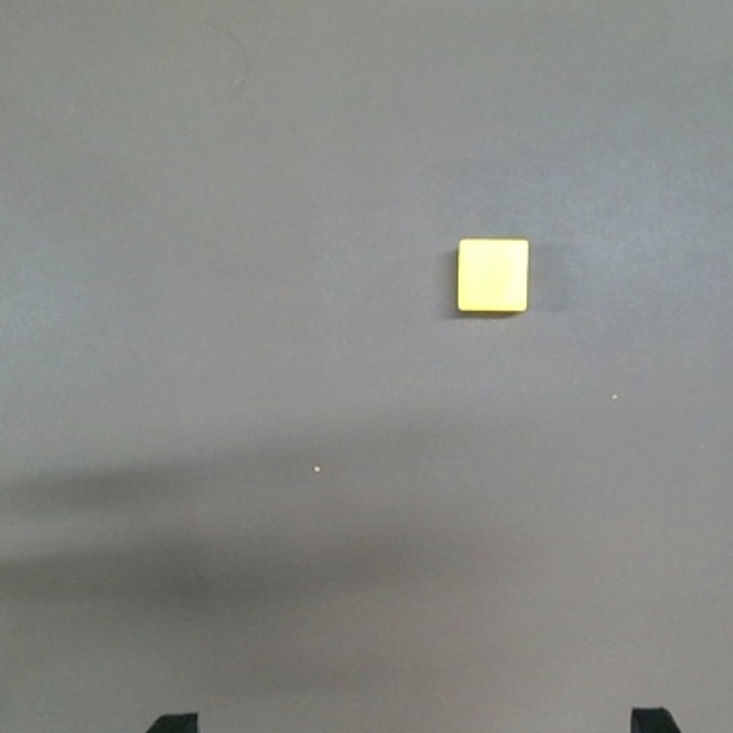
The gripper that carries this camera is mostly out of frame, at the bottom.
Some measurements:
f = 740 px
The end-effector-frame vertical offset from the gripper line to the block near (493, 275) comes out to 14.7cm up.
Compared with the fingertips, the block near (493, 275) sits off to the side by 3.5cm right.
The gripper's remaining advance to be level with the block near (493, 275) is 38.0cm.
